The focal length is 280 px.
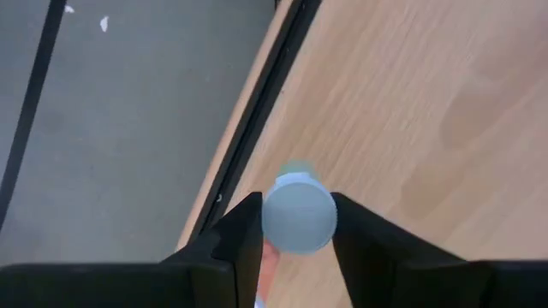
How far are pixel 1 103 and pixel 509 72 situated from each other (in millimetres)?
1427

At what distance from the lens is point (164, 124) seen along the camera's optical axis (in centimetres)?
90.0

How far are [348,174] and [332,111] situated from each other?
39 millimetres

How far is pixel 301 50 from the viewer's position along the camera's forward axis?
6.33 inches

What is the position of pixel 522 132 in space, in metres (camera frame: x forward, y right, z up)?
(0.149, 0.134, 0.013)

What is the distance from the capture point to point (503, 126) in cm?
15.0

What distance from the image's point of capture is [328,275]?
17.7cm

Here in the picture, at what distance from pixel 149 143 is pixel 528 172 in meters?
0.95

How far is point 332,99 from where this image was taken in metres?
0.16

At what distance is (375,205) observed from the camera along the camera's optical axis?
16.7cm

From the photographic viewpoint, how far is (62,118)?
963 millimetres

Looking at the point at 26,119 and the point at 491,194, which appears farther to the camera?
the point at 26,119

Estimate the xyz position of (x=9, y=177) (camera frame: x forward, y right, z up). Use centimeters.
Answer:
(103.8, -100.7, -7.9)

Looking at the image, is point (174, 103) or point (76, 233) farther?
point (76, 233)

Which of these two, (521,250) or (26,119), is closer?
(521,250)

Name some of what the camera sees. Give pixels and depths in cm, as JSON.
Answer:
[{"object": "white cap", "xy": [298, 214], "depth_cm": 9.3}]

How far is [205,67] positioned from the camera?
858 mm

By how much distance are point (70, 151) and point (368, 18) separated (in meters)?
1.13
